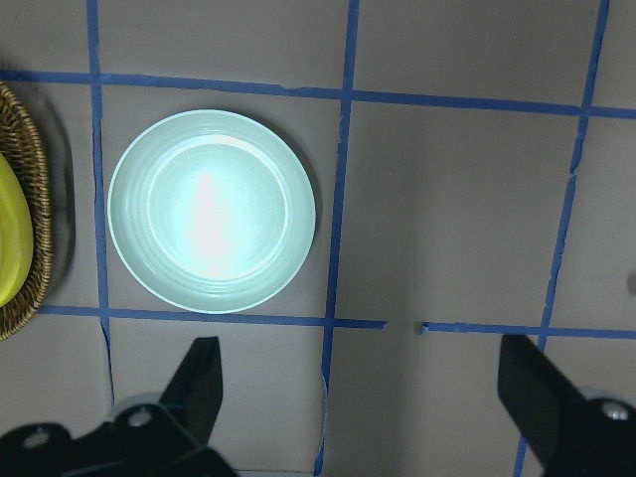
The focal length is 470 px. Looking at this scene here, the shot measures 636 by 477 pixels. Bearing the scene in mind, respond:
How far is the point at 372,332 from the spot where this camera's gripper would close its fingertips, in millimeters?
356

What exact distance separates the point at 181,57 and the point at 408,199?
0.848 ft

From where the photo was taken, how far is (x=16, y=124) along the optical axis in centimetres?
42.6

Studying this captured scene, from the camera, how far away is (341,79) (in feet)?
1.460

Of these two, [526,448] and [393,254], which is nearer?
[393,254]

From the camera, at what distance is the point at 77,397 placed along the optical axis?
51.2 cm

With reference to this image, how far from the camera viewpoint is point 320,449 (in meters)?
0.540

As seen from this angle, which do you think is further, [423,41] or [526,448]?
[526,448]

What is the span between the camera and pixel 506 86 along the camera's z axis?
453 mm

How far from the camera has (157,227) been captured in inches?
18.16

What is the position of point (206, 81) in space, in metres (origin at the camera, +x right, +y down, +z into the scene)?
(-0.113, -0.147, 0.441)

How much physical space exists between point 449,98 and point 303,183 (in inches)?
6.48

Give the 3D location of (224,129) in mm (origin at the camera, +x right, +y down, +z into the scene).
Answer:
(-96, -101, 439)

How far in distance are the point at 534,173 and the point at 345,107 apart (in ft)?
0.669

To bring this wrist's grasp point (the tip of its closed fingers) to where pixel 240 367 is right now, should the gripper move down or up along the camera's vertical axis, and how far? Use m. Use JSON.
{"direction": "down", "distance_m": 0.105}

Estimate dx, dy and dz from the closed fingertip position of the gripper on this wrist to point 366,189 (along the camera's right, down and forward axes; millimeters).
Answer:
(29, -87, 311)

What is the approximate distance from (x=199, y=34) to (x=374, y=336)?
0.351 m

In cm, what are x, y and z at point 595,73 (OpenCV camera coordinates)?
(26.4, -16.0, 45.4)

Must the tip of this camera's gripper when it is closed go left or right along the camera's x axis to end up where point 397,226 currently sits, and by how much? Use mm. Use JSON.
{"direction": "right", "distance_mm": 62}

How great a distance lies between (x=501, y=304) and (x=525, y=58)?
0.253 m

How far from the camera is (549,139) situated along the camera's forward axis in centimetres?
46.6

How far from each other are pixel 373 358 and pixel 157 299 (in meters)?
0.241

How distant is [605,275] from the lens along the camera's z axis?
0.504 m

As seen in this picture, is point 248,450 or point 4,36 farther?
point 248,450

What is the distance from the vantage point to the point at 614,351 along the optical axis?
526mm
